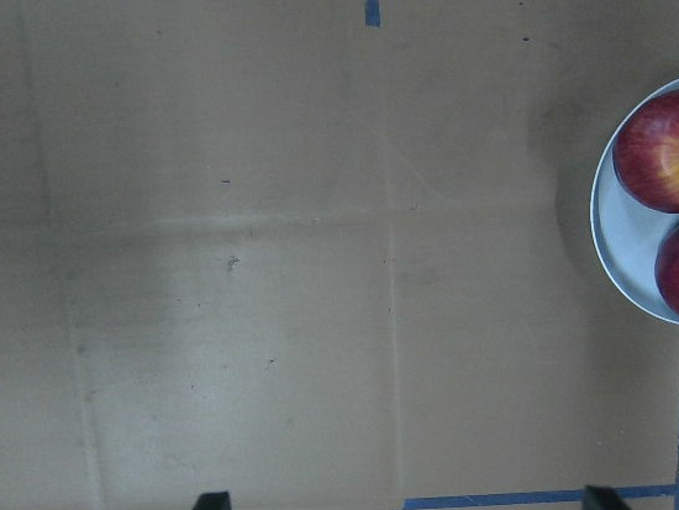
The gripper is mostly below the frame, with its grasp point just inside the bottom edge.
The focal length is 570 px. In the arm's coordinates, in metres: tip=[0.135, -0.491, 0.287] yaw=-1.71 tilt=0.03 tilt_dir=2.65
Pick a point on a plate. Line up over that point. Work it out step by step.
Plate: at (627, 231)
Going straight down, the gripper lands at: (381, 326)
Offset right in the image ≈ 0.186 m
Offset up in the image ≈ 0.071 m
Image right, in the arm's axes = (cos(yaw), sin(yaw)) = (cos(-1.71), sin(-1.71)) = (-0.139, -0.990)
Image up, in the arm's axes = (-sin(yaw), cos(yaw)) = (0.990, -0.139)
Move = offset right · image right + offset up · image up = 0.186 · (-0.139, -0.990) + 0.071 · (0.990, -0.139) = (0.044, -0.194) m
Goal = tip + move = (0.135, -0.491) + (0.044, -0.194) = (0.179, -0.685) m
Length of the move = √(0.044² + (-0.194)²) = 0.199 m
Lined up to begin with (within 0.02 m)? 0.199 ≥ 0.02, so no
